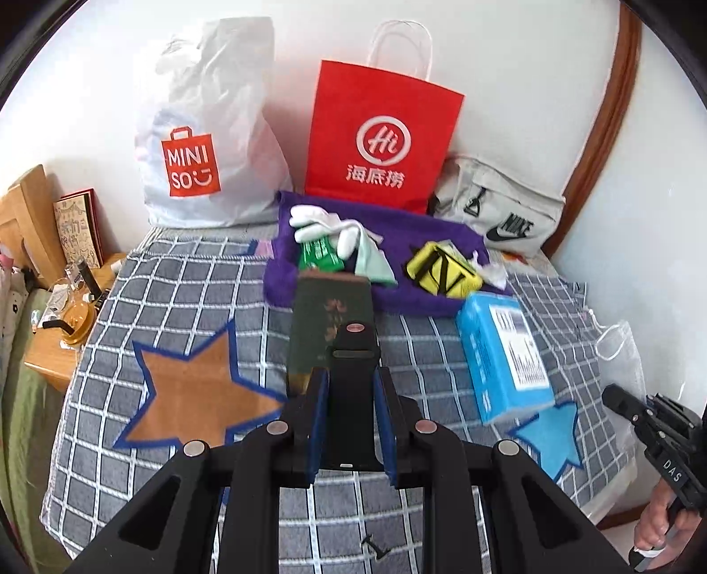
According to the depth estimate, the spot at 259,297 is 31.6 cm from the camera.
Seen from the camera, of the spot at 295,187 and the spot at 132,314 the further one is the spot at 295,187.
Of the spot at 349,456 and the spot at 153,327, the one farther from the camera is the spot at 153,327.
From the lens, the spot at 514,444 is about 6.0 cm away.
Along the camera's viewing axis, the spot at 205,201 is 33.3 cm out.
